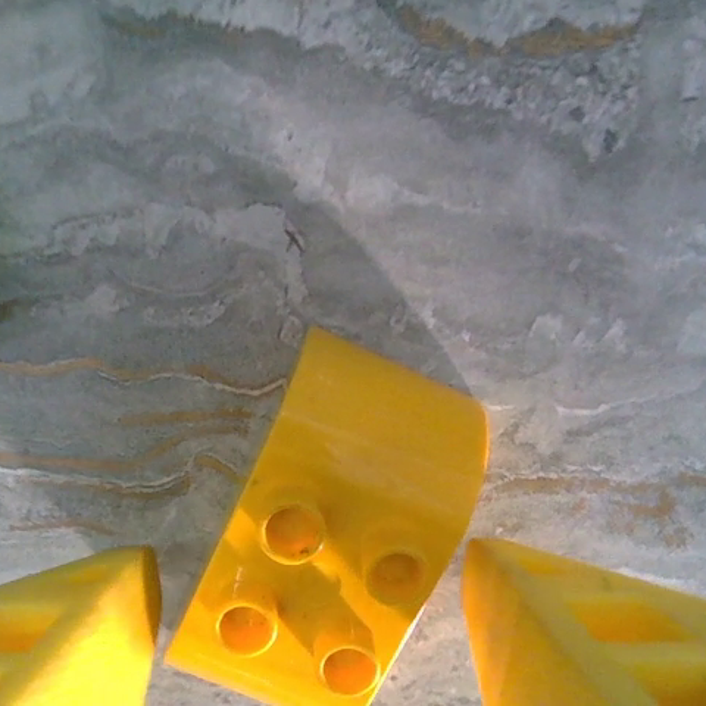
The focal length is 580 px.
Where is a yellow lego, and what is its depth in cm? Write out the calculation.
Position in the image: (341, 487)
Endpoints: (241, 495), (437, 582)
Apparent size = √((437 − 241)² + (582 − 495)²) = 214 px
True size ≈ 3.1 cm
Depth = focal length × true size / apparent size = 580 × 3.1 / 214 = 8.4 cm
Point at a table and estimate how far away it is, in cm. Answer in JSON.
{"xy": [569, 221], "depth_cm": 9.2}
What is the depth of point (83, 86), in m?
0.088
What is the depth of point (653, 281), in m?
0.094
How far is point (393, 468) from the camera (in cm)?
8.1
